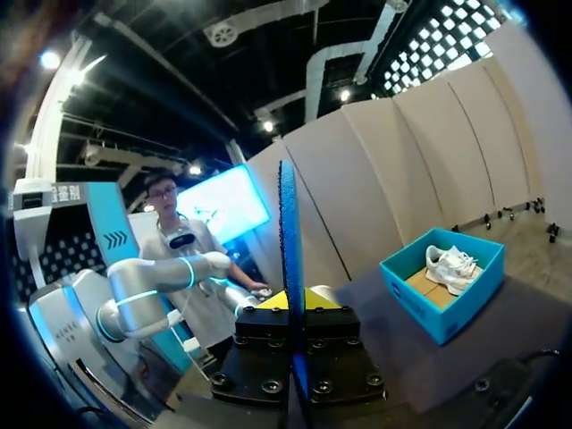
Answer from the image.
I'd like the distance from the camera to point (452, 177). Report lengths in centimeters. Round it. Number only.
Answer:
162
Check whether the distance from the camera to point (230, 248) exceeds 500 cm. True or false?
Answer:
False
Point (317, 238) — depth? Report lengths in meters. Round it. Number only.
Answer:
1.95
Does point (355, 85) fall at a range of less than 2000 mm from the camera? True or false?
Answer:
False
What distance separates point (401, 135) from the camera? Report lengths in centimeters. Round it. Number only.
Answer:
171
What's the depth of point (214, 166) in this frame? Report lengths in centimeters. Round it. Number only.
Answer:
573
